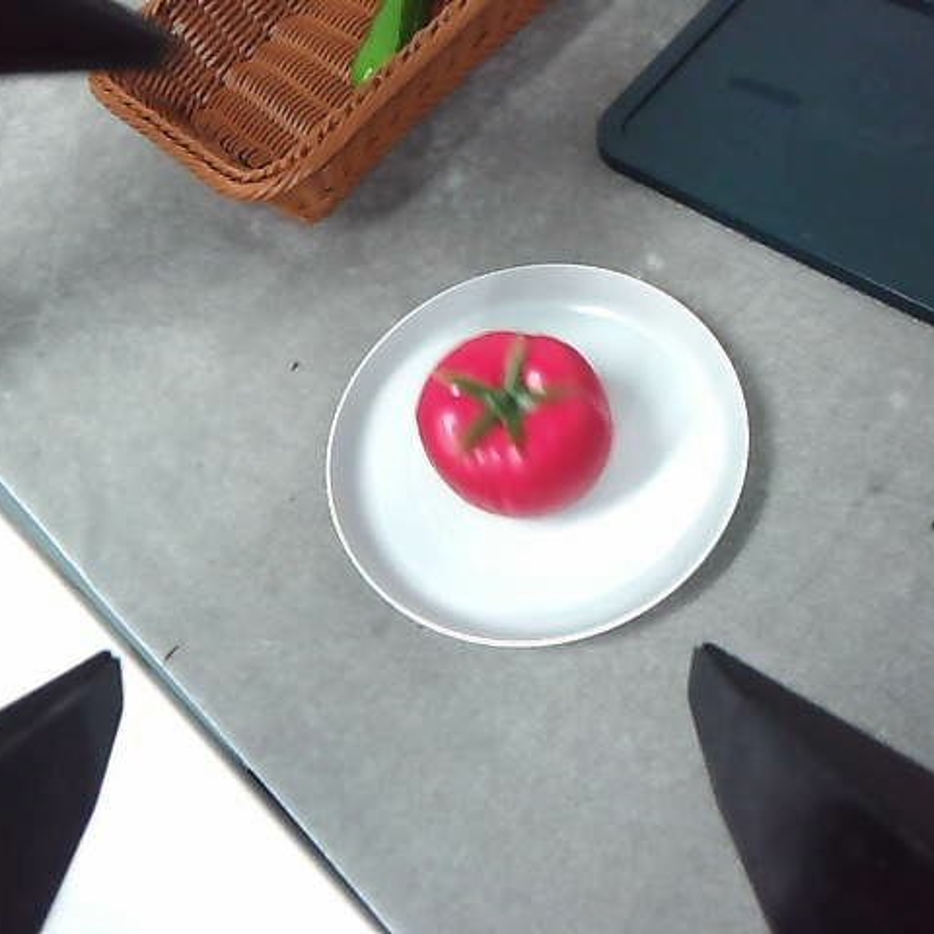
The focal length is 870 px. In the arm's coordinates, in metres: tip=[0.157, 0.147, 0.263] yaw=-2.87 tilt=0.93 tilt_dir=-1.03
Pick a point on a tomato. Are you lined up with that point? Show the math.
Tomato: at (514, 417)
Going straight down, the gripper lands at: (616, 852)
Offset right in the picture: about -0.016 m
Offset up in the picture: about 0.152 m
Picture right, in the arm's axes = (cos(yaw), sin(yaw)) = (cos(-2.87), sin(-2.87)) = (-0.963, -0.268)
Picture up, in the arm's axes = (-sin(yaw), cos(yaw)) = (0.268, -0.963)
Move = offset right * picture right + offset up * picture up = -0.016 * (-0.963, -0.268) + 0.152 * (0.268, -0.963) = (0.056, -0.142) m
Target = tip + move = (0.157, 0.147) + (0.056, -0.142) = (0.213, 0.005) m
Length of the move = sqrt(0.056^2 + (-0.142)^2) = 0.153 m
Lined up (within 0.02 m)? 0.153 >= 0.02, so no
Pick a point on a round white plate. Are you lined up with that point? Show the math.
Round white plate: at (567, 574)
Going straight down, the gripper lands at: (616, 852)
Offset right in the picture: about -0.009 m
Offset up in the picture: about 0.106 m
Picture right, in the arm's axes = (cos(yaw), sin(yaw)) = (cos(-2.87), sin(-2.87)) = (-0.963, -0.268)
Picture up, in the arm's axes = (-sin(yaw), cos(yaw)) = (0.268, -0.963)
Move = offset right * picture right + offset up * picture up = -0.009 * (-0.963, -0.268) + 0.106 * (0.268, -0.963) = (0.037, -0.100) m
Target = tip + move = (0.157, 0.147) + (0.037, -0.100) = (0.194, 0.047) m
Length of the move = sqrt(0.037^2 + (-0.100)^2) = 0.107 m
Lined up (within 0.02 m)? 0.107 >= 0.02, so no
